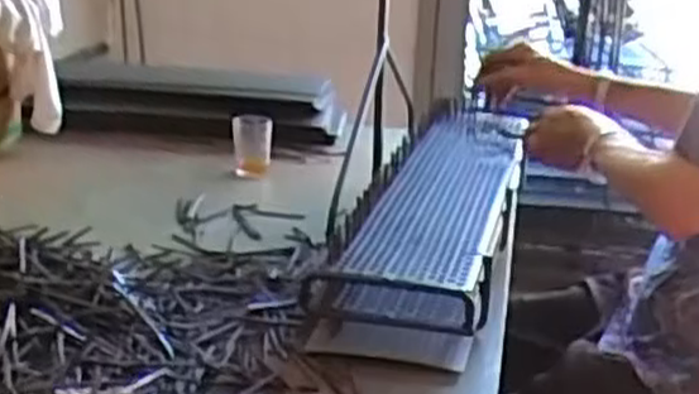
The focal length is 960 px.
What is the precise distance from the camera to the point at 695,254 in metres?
0.885

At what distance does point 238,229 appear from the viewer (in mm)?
1184

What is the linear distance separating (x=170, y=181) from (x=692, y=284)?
877mm

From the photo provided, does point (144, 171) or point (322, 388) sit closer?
point (322, 388)

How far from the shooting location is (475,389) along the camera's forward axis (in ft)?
2.687

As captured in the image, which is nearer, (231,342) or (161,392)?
(161,392)

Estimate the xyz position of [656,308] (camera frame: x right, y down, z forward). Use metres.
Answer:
(0.309, 0.113, 0.964)

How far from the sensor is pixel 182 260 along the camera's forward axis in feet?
3.545

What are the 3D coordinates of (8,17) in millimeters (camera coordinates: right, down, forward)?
(-501, -263, 1415)

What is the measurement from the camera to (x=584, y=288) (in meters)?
1.169

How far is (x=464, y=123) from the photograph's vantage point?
1.314 meters

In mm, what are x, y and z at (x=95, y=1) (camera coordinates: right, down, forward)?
(-726, -556, 2761)

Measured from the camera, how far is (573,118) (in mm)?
1106

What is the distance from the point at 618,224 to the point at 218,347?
1882mm

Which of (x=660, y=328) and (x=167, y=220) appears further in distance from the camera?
(x=167, y=220)

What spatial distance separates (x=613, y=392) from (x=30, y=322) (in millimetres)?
519

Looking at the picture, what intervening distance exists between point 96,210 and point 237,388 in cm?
54.1

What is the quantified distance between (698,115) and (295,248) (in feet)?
1.546

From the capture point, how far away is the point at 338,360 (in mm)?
848

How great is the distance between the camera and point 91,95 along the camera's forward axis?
159.0 centimetres

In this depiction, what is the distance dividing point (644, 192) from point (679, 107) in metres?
0.514

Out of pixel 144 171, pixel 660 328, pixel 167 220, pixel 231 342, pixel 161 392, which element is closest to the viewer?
pixel 161 392

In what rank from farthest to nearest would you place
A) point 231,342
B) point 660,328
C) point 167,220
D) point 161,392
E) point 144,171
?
point 144,171 > point 167,220 > point 660,328 > point 231,342 > point 161,392
